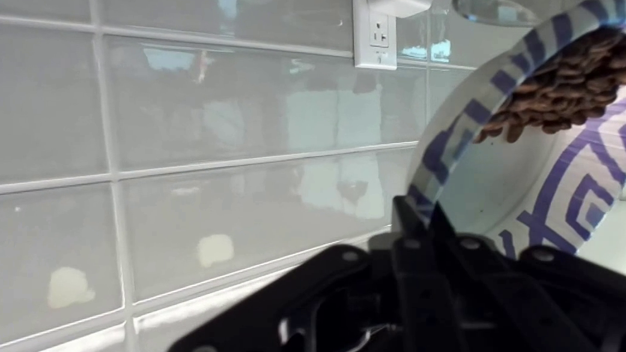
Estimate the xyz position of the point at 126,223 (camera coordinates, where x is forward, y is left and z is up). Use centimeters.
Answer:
(32.8, 13.6, -3.4)

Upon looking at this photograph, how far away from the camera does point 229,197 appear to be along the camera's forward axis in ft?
1.255

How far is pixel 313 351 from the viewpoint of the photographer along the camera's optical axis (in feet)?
0.354

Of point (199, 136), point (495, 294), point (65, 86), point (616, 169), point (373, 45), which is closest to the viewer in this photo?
point (495, 294)

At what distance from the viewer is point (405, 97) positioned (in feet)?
1.761

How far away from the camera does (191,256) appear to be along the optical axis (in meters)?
0.363

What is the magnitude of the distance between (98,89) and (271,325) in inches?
10.90

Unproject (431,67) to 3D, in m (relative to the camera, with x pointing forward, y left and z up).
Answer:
(0.568, -0.154, 0.141)

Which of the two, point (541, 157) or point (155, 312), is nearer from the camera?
point (541, 157)

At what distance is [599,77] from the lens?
0.170 m

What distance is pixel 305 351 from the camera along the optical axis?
0.340 ft

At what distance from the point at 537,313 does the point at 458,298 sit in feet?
0.093

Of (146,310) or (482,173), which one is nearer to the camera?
(482,173)

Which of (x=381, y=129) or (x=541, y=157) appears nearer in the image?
(x=541, y=157)

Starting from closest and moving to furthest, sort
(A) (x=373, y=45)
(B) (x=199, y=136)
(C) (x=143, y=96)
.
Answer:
(C) (x=143, y=96) < (B) (x=199, y=136) < (A) (x=373, y=45)

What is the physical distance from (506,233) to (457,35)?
0.447 m

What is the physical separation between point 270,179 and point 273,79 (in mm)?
93

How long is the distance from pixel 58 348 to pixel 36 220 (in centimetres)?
8.9

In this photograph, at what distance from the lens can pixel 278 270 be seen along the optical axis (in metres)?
0.423

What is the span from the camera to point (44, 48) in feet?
0.958

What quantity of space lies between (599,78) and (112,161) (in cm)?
29.8

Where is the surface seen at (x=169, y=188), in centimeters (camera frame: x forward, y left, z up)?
(34.8, 11.1, -1.0)

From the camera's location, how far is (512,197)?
22.7cm
